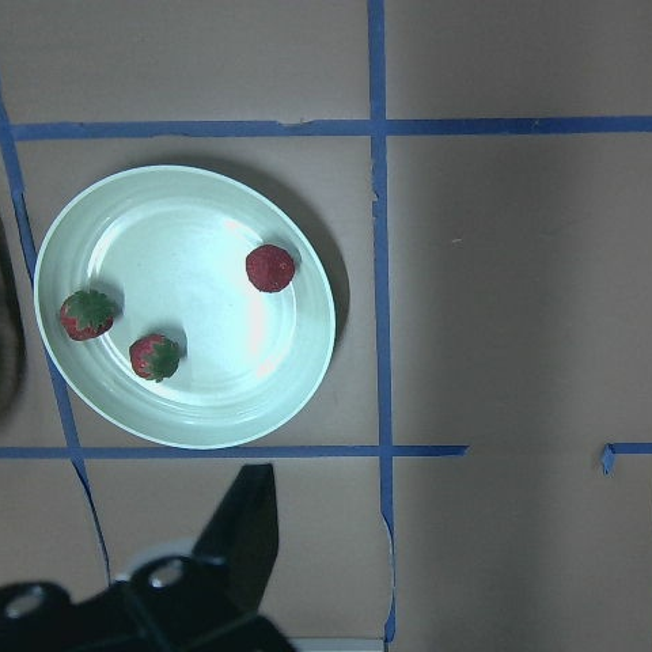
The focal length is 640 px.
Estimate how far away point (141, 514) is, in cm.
50.3
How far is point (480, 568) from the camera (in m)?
0.521
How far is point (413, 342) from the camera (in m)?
0.450
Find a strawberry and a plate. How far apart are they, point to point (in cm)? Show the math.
Strawberry: at (87, 313), depth ≈ 41.1 cm
Plate: at (159, 237), depth ≈ 41.8 cm
Offset in the image plane ≈ 6.7 cm
Depth offset = 41.8 − 41.1 = 0.7 cm
Straight-line distance = √(offset in the image plane² + depth offset²) = √(6.7² + 0.7²) = 6.7 cm
